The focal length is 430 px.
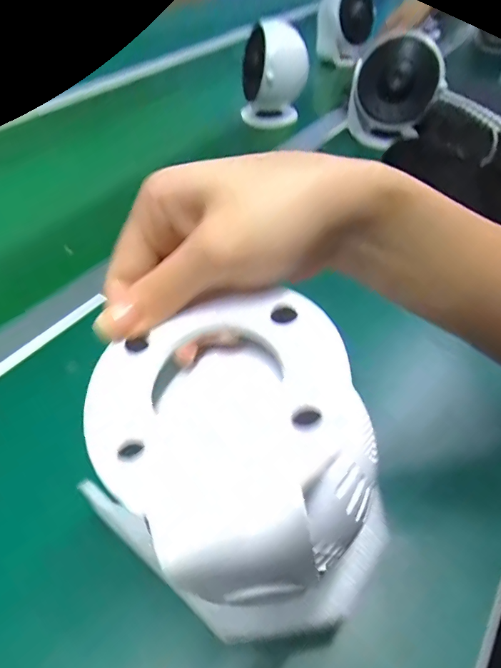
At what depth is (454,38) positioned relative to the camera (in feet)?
2.89

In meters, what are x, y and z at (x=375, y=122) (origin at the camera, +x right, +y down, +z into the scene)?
(0.169, -0.288, 0.587)

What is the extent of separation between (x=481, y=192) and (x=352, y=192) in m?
0.36

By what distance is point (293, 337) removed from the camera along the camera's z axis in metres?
0.15

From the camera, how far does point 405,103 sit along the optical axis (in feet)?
1.85

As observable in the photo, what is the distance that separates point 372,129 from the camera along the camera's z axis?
0.60 meters

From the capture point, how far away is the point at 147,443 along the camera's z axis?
13.1 centimetres

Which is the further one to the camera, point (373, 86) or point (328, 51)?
point (328, 51)

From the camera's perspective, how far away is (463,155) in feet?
1.41

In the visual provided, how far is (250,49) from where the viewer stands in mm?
606

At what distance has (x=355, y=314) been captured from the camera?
208 mm

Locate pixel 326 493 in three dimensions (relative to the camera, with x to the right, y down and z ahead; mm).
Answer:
(26, 54, 146)

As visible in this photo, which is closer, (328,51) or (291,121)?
(291,121)

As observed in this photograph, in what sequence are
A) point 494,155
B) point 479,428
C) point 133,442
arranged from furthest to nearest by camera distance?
point 494,155 > point 479,428 > point 133,442

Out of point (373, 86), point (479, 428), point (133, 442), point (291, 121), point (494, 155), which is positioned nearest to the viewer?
point (133, 442)

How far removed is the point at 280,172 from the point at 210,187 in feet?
0.08

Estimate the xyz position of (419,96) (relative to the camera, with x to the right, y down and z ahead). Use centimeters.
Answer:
(21.3, -29.9, 54.3)

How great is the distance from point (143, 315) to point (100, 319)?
0.02 metres

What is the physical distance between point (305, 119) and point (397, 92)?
0.40 metres

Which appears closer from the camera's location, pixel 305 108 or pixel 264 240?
pixel 264 240

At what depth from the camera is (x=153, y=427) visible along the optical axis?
5.34 inches

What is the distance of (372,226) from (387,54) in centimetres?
49.8

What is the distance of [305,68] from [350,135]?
4.54 inches
